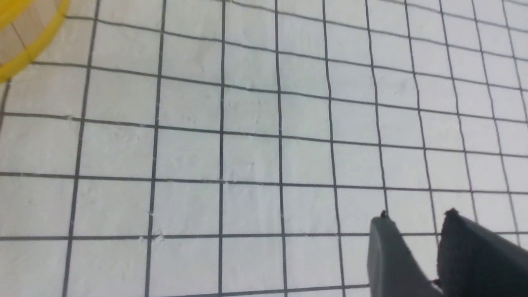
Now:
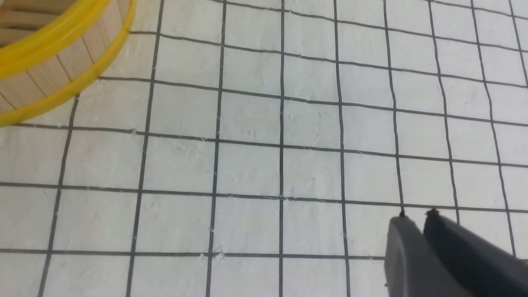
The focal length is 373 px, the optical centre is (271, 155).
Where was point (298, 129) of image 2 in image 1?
[237, 116]
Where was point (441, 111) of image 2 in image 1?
[372, 100]
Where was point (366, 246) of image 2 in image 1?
[302, 224]
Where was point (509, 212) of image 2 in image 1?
[431, 191]
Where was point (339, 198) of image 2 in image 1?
[277, 181]
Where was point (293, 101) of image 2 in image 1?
[233, 88]
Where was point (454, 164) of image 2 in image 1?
[383, 148]
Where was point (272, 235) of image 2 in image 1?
[212, 217]
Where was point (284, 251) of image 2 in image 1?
[224, 232]
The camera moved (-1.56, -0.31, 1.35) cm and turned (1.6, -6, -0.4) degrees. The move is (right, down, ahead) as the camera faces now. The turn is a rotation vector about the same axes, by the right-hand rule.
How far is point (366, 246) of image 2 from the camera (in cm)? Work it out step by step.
Match in image 1: (302, 224)
Lens distortion: small
With the camera's turn undone = (302, 224) rotated by (-1.6, 6, 0.4) degrees = (342, 236)
Shift in x = 342 - 366 = -24 px
Pixels from centre = 342 - 271 = 71 px
Depth = (focal length * move right - pixels from centre * move ahead) / shift = (373 * (-1.56) - 71 * 1.35) / (-24) = (-581.88 - 95.85) / (-24) = -677.73 / (-24) = 28.2 cm
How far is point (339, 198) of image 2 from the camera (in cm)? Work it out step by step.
Match in image 1: (277, 181)
Lens distortion: small
With the camera's turn undone = (277, 181) rotated by (-1.6, 6, 0.4) degrees = (316, 192)
Shift in x = 316 - 339 = -23 px
Pixels from centre = 316 - 271 = 45 px
Depth = (focal length * move right - pixels from centre * move ahead) / shift = (373 * (-1.56) - 45 * 1.35) / (-23) = (-581.88 - 60.75) / (-23) = -642.63 / (-23) = 27.9 cm
